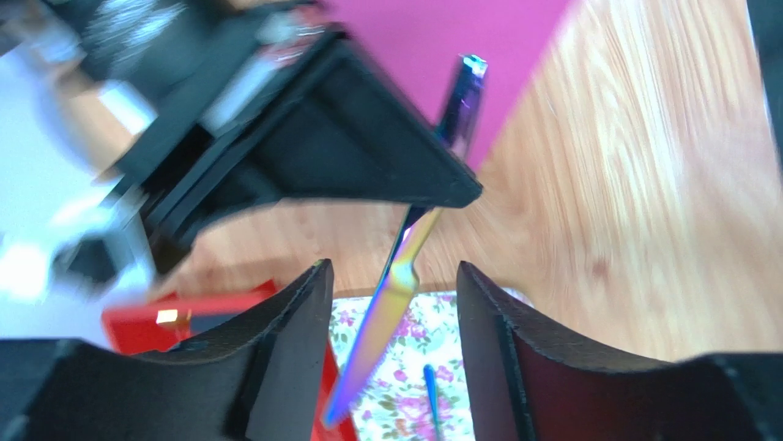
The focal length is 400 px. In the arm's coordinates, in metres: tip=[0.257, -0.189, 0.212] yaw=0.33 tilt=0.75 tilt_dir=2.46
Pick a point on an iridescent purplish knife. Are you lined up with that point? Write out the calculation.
Iridescent purplish knife: at (402, 276)
Where the gripper would land if lowered vertically: (506, 191)
Gap right in the picture ≈ -0.014 m
Gap up in the picture ≈ -0.017 m
Picture right, in the arm's axes = (cos(yaw), sin(yaw)) = (cos(0.33), sin(0.33)) = (0.946, 0.324)
Picture up, in the arm's axes = (-sin(yaw), cos(yaw)) = (-0.324, 0.946)
Move = gap right · picture right + gap up · picture up = -0.014 · (0.946, 0.324) + (-0.017) · (-0.324, 0.946) = (-0.008, -0.021) m
New position = tip + move = (0.257, -0.189) + (-0.008, -0.021) = (0.249, -0.210) m
Distance to move = √((-0.008)² + (-0.021)²) = 0.022 m
Lined up (within 0.02 m)? 0.022 ≥ 0.02, so no
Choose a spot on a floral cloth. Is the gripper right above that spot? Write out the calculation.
Floral cloth: at (413, 367)
Where the gripper would land if lowered vertically: (506, 191)
Gap right in the picture ≈ -0.077 m
Gap up in the picture ≈ -0.186 m
Picture right, in the arm's axes = (cos(yaw), sin(yaw)) = (cos(0.33), sin(0.33)) = (0.946, 0.324)
Picture up, in the arm's axes = (-sin(yaw), cos(yaw)) = (-0.324, 0.946)
Move = gap right · picture right + gap up · picture up = -0.077 · (0.946, 0.324) + (-0.186) · (-0.324, 0.946) = (-0.013, -0.201) m
New position = tip + move = (0.257, -0.189) + (-0.013, -0.201) = (0.244, -0.390) m
Distance to move = √((-0.013)² + (-0.201)²) = 0.201 m
Lined up (within 0.02 m)? 0.201 ≥ 0.02, so no
